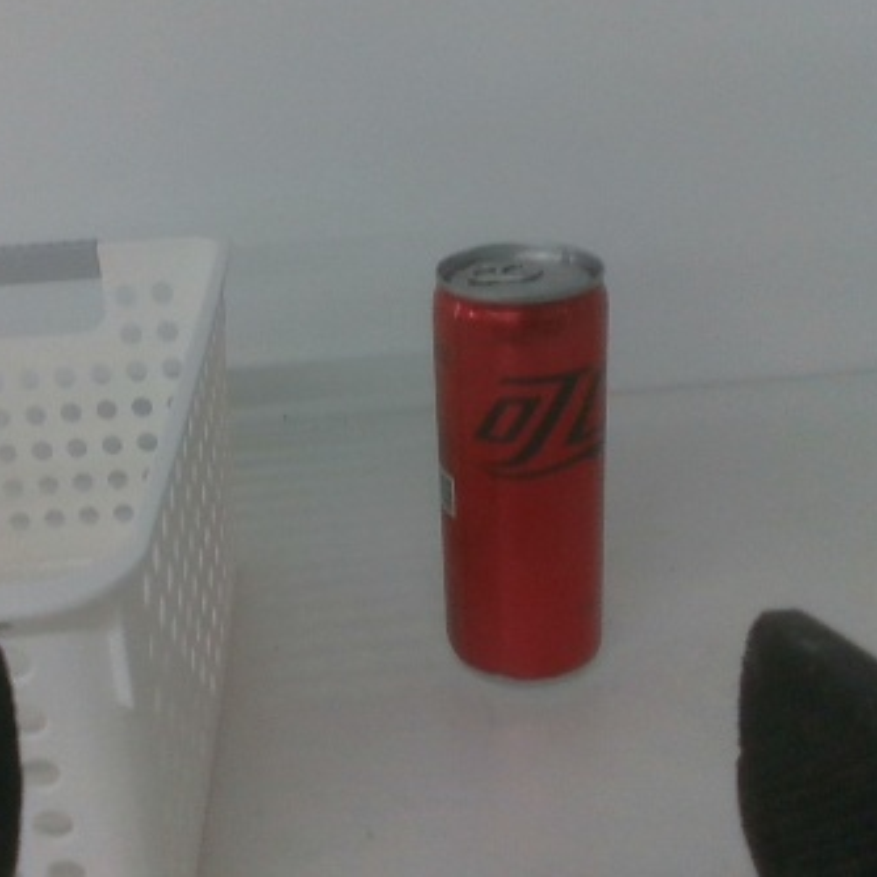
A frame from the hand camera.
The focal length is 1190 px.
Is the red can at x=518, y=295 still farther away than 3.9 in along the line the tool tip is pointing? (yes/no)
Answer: Yes.
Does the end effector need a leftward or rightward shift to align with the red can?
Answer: Right.
